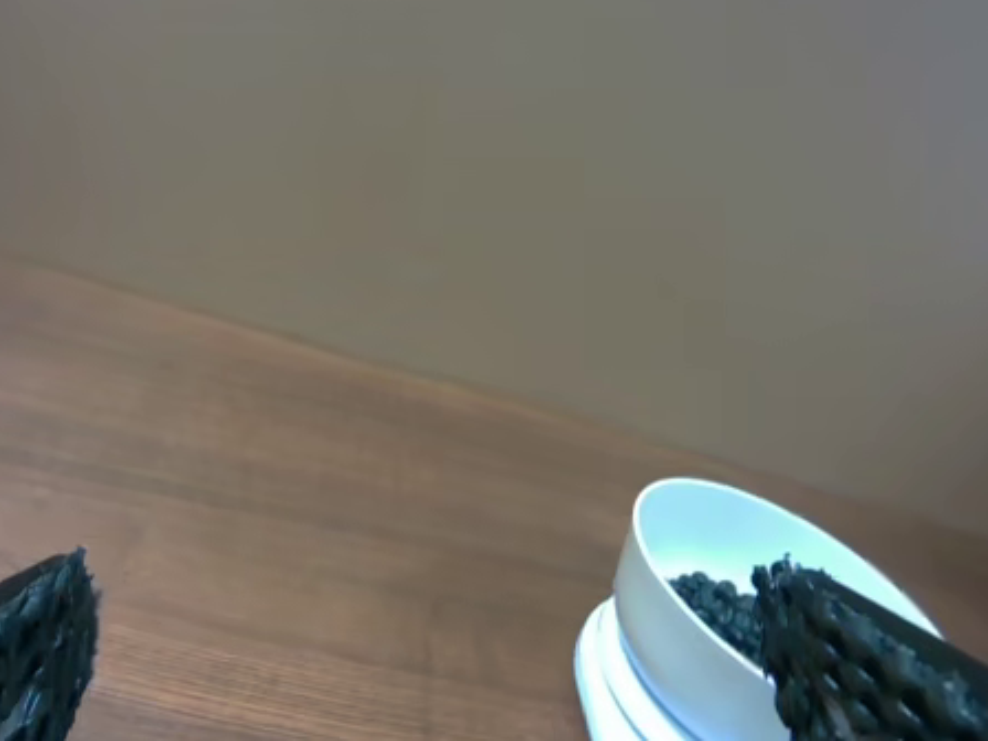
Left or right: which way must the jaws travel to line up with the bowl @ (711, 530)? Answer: Right, judging by the image.
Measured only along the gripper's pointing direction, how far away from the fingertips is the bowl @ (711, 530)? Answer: 26.4 cm along the approach axis.
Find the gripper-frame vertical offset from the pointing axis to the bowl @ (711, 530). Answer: Move the gripper 21.4 cm down.
